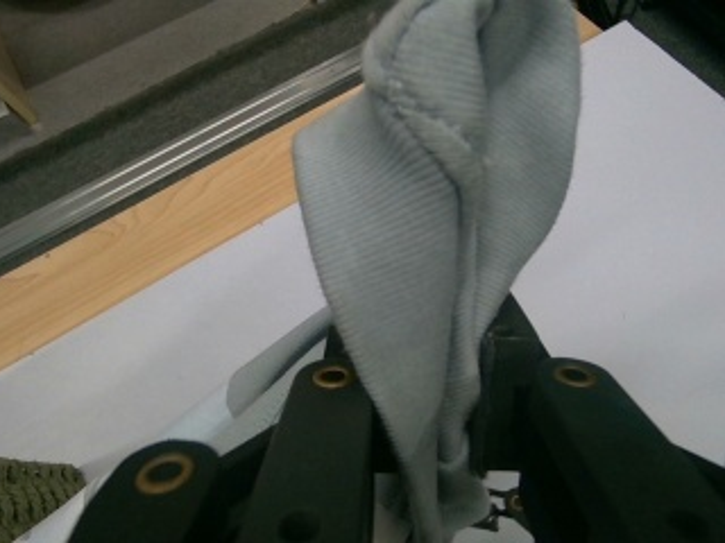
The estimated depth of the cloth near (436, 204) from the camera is 7.1 centimetres.
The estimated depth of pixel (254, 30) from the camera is 137.7 centimetres.
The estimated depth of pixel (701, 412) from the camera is 31.7 centimetres.
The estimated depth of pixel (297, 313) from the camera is 37.2 centimetres.
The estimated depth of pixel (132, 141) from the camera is 127.6 centimetres.
